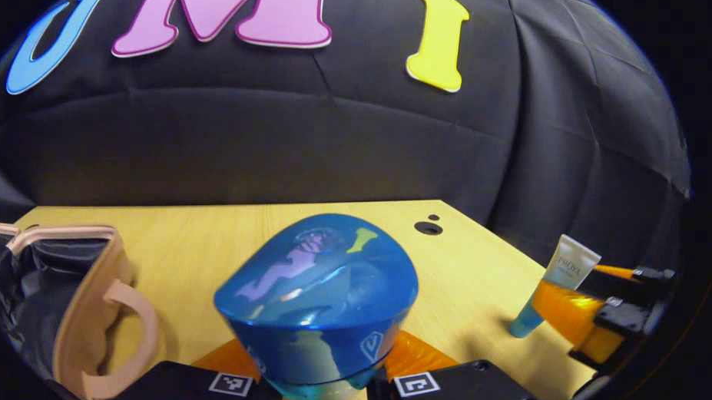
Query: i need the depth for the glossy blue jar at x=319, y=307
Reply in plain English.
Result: The camera is 5.7 cm from the glossy blue jar at x=319, y=307.
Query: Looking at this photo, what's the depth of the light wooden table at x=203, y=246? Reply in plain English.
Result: Around 30.2 cm.
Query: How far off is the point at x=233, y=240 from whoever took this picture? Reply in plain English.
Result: The depth is 33.1 cm.
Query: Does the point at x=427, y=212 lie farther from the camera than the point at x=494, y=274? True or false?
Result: True.
